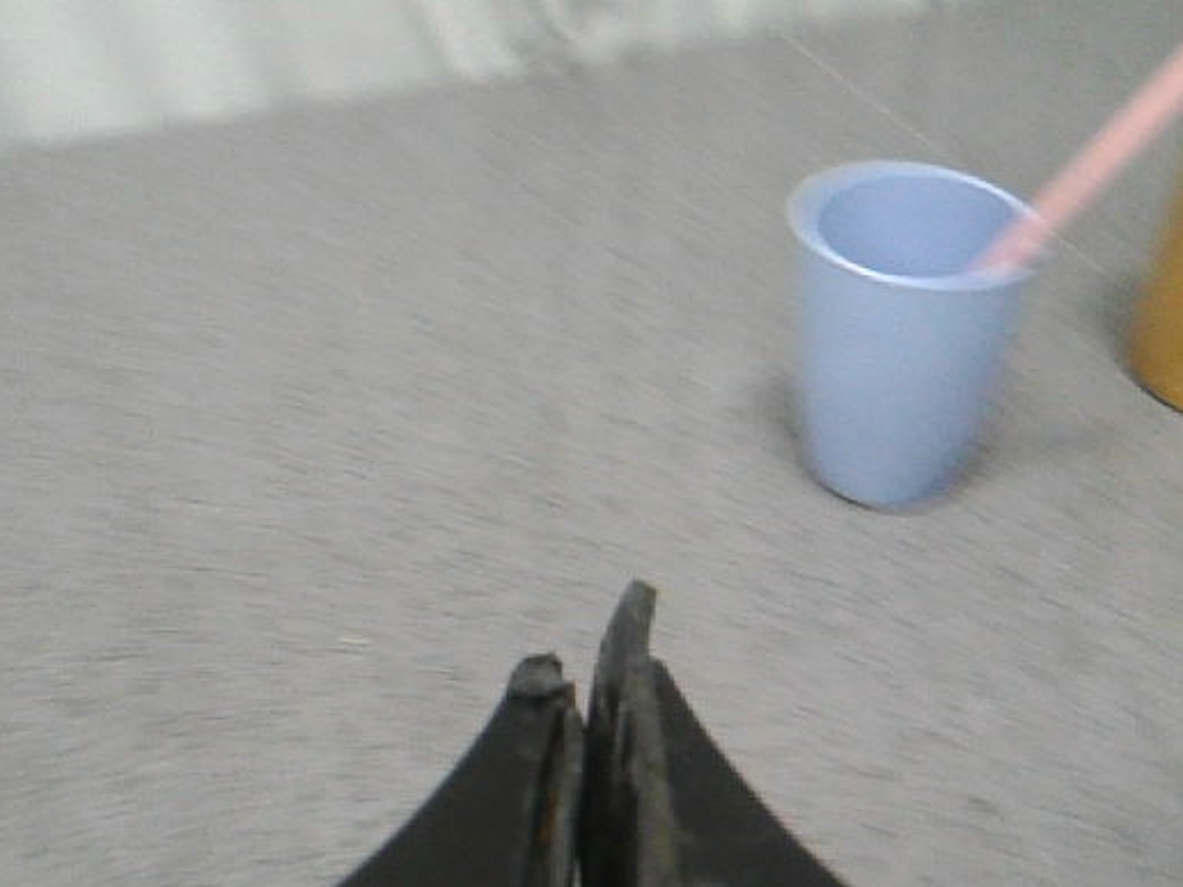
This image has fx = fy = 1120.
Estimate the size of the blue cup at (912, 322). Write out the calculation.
Real size ≈ 12.1 cm
Opposite edges: (906, 164), (920, 501)
Size in the image = √((920 - 906)² + (501 - 164)²) = 337 px
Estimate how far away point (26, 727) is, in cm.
35.3
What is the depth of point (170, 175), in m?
0.629
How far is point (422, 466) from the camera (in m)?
0.445
